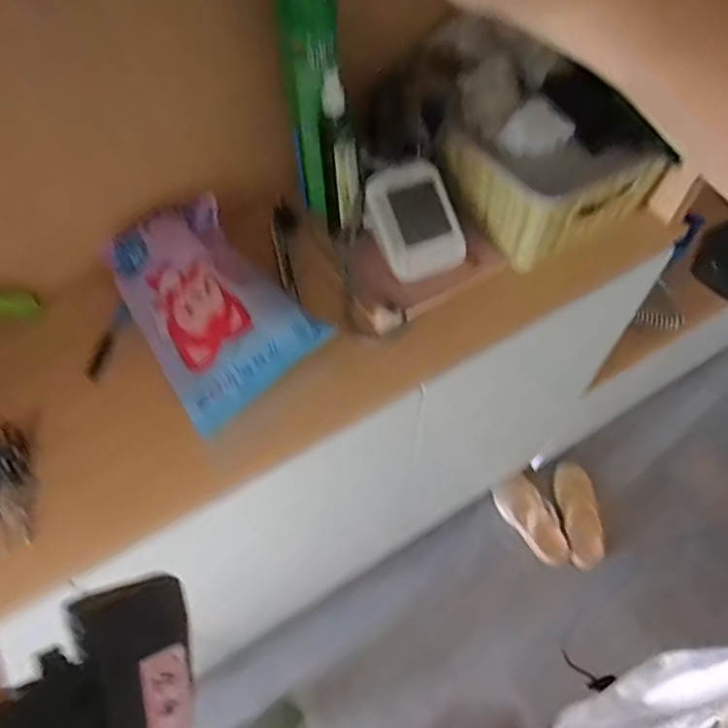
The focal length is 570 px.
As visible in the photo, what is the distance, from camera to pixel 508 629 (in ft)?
4.685

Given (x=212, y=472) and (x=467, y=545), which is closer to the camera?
(x=212, y=472)

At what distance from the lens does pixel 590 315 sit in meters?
1.128

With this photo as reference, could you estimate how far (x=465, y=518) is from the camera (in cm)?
147.9

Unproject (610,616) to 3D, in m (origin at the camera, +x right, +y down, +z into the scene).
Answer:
(0.582, 0.598, 1.335)

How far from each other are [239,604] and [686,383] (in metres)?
1.146

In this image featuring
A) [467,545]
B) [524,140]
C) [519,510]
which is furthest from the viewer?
[467,545]

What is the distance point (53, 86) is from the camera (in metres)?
0.622

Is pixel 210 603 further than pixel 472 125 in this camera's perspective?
Yes

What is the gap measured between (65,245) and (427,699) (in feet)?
4.418

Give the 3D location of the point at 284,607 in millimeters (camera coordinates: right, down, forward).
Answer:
(-204, 626, 1456)

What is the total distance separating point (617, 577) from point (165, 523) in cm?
112.2

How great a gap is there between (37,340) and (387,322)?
15.40 inches

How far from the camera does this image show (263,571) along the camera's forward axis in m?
1.452

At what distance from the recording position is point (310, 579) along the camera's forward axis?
4.868 feet

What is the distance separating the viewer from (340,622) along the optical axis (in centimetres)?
148.2

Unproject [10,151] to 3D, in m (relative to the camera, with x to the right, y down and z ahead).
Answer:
(-0.395, -0.237, 0.631)

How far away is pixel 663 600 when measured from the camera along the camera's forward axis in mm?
1282

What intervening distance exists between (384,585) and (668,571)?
683 mm

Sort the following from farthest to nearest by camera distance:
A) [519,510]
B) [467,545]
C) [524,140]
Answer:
[467,545] → [519,510] → [524,140]

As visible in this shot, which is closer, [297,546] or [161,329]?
[161,329]

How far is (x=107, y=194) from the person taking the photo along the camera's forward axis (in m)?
0.680

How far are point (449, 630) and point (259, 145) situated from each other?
128.7 cm
